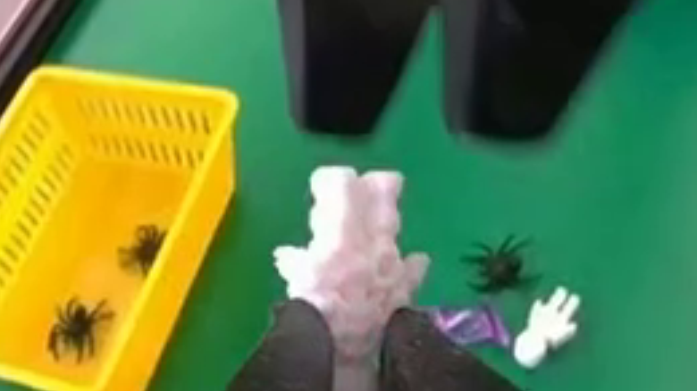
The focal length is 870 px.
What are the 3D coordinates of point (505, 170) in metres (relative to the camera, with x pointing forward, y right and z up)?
(0.414, 0.072, 0.012)

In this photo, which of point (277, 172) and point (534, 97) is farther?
point (277, 172)

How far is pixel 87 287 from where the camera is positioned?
40.2 centimetres

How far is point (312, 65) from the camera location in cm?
11.6

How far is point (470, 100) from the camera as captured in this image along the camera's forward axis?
0.09 metres

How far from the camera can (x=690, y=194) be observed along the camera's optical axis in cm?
39.3

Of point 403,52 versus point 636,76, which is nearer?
point 403,52

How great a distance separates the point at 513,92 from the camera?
0.09m

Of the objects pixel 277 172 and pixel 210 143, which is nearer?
pixel 210 143

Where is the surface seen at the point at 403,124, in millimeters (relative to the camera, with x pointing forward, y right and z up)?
(437, 26, 35)

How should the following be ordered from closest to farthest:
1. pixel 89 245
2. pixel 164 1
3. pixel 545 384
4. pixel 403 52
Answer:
pixel 403 52, pixel 545 384, pixel 89 245, pixel 164 1

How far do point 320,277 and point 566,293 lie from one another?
0.912 ft

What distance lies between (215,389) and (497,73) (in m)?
0.31

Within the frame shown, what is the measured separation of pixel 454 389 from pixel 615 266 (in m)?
0.31

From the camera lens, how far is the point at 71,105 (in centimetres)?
42.2

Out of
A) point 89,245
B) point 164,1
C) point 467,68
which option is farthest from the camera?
point 164,1

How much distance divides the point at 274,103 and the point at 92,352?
0.527ft

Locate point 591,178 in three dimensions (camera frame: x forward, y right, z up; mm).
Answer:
(405, 109, 8)

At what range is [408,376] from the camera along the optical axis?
0.278ft

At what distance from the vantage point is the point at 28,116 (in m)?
0.41

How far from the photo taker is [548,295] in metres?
0.37

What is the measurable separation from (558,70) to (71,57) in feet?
1.51
